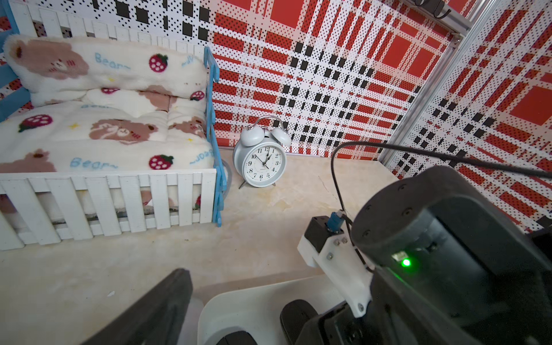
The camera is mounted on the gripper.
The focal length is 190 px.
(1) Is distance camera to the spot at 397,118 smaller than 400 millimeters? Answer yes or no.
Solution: No
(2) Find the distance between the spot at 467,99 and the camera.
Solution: Roughly 603 millimeters
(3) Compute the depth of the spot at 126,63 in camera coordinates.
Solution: Roughly 341 millimeters
